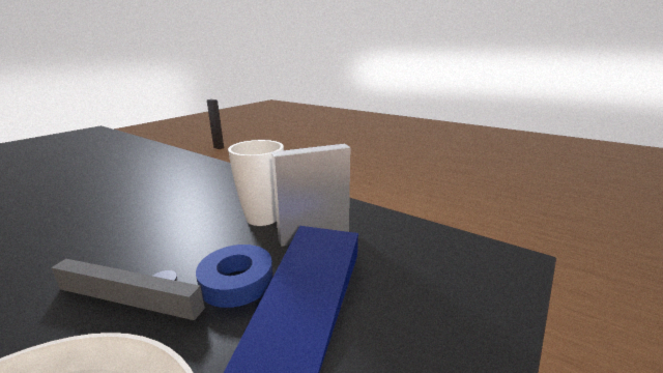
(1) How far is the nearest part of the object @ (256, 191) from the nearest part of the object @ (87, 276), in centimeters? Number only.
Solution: 13.1
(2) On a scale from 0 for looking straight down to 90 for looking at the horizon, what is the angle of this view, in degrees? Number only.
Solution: 67
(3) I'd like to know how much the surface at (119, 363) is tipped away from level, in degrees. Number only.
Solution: 17
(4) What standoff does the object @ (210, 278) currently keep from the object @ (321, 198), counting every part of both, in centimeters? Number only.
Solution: 3.3
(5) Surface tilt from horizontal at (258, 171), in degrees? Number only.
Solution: 87
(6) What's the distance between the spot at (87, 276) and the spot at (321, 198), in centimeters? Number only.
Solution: 22.1
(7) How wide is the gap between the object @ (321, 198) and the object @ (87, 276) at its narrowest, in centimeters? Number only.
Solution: 10.5
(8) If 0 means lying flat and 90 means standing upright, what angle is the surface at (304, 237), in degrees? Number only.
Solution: 9
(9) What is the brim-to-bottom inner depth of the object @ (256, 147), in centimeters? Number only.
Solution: 9.0
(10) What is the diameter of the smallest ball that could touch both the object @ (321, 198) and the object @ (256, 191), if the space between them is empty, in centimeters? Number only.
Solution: 2.9
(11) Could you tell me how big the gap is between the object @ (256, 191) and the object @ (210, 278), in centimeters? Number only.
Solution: 6.5
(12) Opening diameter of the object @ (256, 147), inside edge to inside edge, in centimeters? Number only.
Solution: 5.7
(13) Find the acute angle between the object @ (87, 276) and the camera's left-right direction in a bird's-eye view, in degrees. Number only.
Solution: 15
